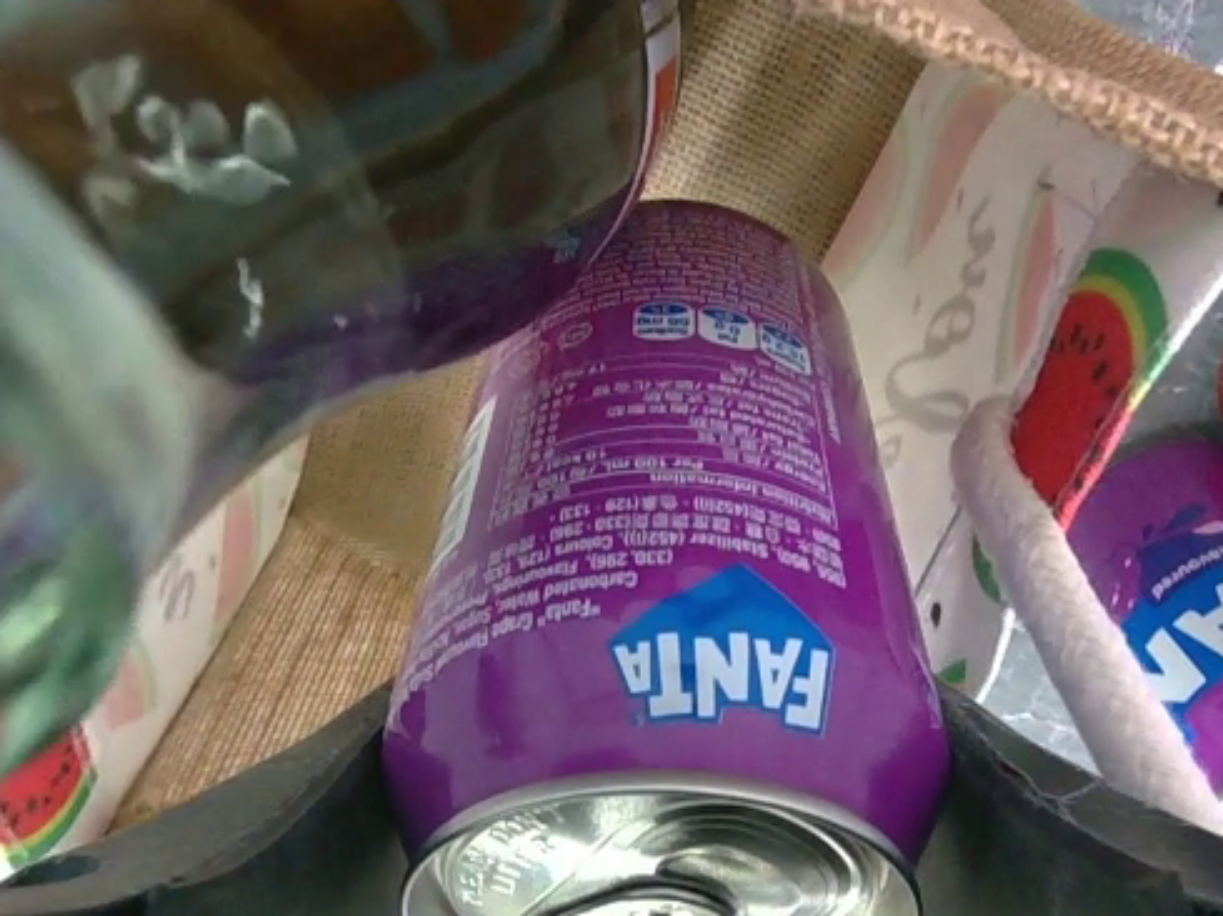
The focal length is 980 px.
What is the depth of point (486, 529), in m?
0.110
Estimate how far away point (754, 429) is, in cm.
11.3
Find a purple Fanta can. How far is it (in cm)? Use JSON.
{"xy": [666, 739], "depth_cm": 9.0}
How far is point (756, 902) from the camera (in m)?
0.106
